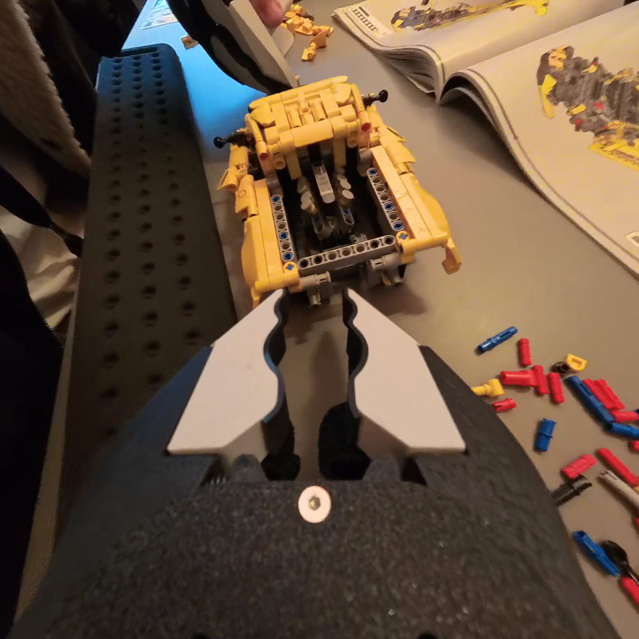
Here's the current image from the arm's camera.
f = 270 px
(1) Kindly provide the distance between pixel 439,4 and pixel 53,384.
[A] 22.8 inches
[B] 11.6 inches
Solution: A
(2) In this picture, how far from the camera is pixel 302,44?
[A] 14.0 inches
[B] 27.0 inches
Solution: A
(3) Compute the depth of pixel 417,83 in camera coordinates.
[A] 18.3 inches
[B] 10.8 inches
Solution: B
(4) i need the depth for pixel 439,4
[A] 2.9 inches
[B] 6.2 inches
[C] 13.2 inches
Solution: C
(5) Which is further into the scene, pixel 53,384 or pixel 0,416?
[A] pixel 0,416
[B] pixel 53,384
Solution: B
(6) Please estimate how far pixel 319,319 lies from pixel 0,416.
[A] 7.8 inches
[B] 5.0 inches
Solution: A
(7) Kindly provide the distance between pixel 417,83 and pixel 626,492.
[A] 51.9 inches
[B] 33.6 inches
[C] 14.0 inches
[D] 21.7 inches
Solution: C
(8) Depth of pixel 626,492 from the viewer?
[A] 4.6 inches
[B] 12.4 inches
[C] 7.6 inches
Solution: A
